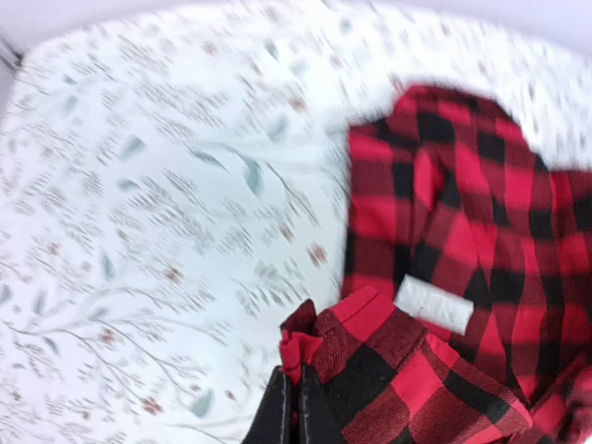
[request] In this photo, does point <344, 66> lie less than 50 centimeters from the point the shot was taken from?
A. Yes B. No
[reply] A.
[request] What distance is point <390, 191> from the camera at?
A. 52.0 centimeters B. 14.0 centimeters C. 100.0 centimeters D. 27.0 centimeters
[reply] D.
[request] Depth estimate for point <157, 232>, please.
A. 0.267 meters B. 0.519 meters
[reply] A.
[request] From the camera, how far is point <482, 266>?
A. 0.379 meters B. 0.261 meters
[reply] B.
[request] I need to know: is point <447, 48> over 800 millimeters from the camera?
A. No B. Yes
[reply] A.
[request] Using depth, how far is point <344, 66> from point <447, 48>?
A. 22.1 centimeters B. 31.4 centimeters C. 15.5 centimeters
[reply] C.
